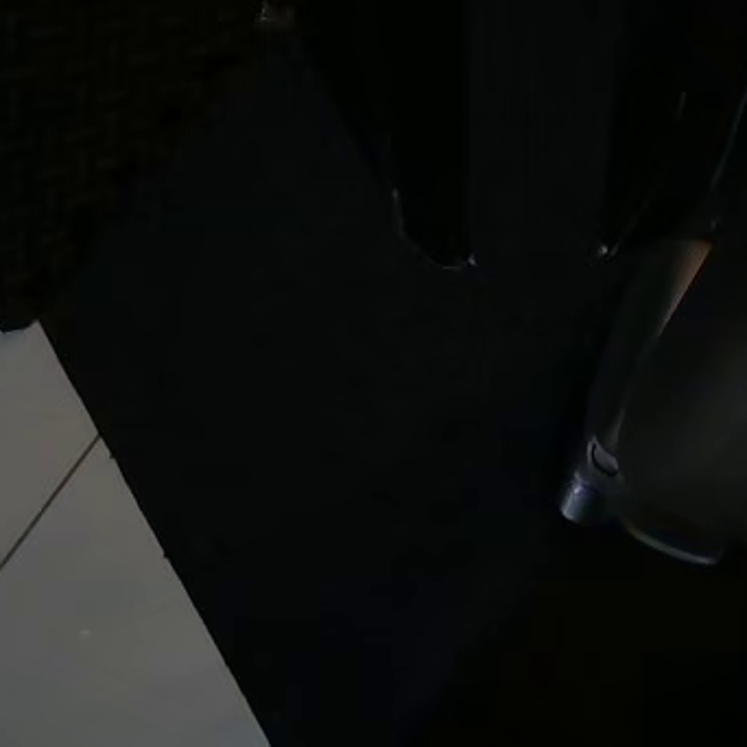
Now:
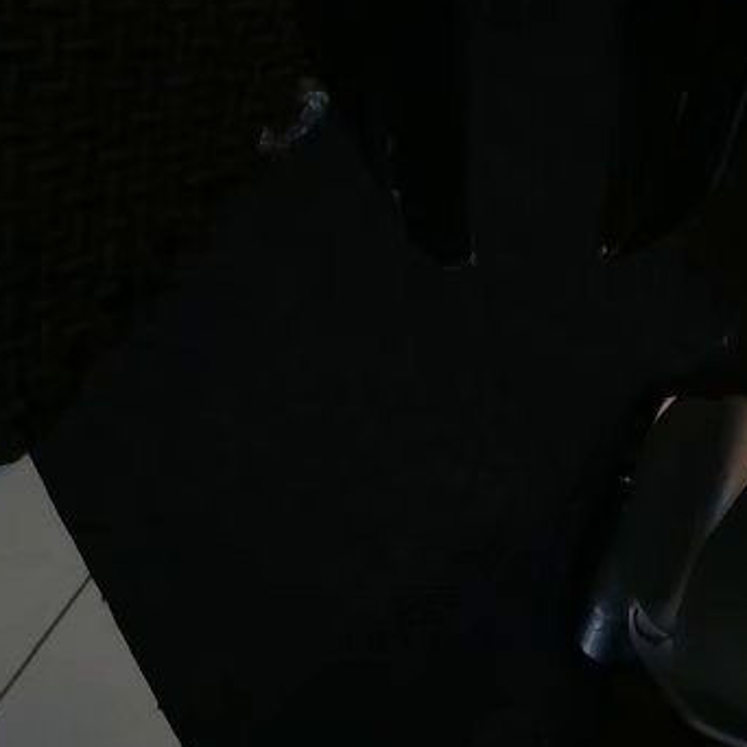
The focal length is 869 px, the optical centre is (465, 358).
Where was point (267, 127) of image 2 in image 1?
[267, 2]
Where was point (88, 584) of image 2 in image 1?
[98, 441]
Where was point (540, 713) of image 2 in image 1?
[519, 568]
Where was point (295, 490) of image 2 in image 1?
[292, 358]
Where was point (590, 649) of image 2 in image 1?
[569, 512]
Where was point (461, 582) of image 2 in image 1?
[449, 447]
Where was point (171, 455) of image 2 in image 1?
[174, 323]
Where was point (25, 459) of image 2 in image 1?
[35, 325]
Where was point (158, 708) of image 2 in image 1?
[163, 556]
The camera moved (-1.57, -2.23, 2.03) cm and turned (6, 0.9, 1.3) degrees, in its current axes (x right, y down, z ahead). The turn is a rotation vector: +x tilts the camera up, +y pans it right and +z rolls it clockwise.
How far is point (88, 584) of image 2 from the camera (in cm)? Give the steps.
Match in image 1: (98, 441)
Lens distortion: small
Without the rotation = (98, 441) rotated by (-6, -0.9, -1.3) degrees = (79, 544)
Shift in y = 544 - 584 = -40 px
Pixels from centre = 544 - 358 = 186 px
Depth = (focal length · move down - pixels from centre · move ahead) / shift = (869 · (-2.23) - 186 · 2.03) / (-40) = (-1937.87 - 377.58) / (-40) = -2315.45 / (-40) = 57.9 cm
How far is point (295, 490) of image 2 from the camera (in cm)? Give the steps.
Match in image 1: (292, 358)
Lens distortion: small
Without the rotation = (292, 358) rotated by (-6, -0.9, -1.3) degrees = (278, 454)
Shift in y = 454 - 490 = -36 px
Pixels from centre = 454 - 358 = 96 px
Depth = (focal length · move down - pixels from centre · move ahead) / shift = (869 · (-2.23) - 96 · 2.03) / (-36) = (-1937.87 - 194.88) / (-36) = -2132.75 / (-36) = 59.2 cm
